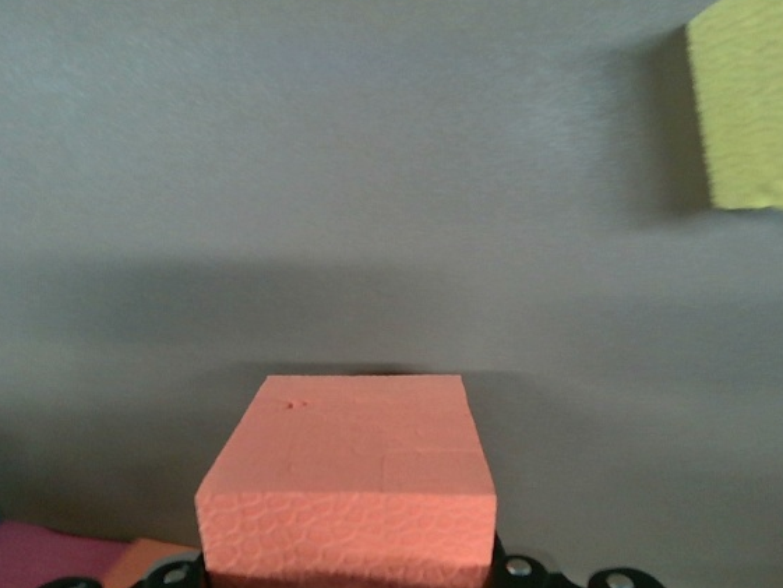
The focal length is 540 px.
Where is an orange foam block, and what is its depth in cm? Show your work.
Location: (345, 503)
Endpoints: (197, 512), (494, 512)
Apparent size = 494 - 197 = 297 px
Real size ~ 5.8 cm
Distance = focal length * real size / apparent size = 540 * 5.8 / 297 = 10.5 cm
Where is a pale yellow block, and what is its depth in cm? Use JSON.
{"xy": [764, 48], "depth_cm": 13.2}
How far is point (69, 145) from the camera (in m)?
0.189
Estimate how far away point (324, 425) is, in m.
0.132
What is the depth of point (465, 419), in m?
0.136
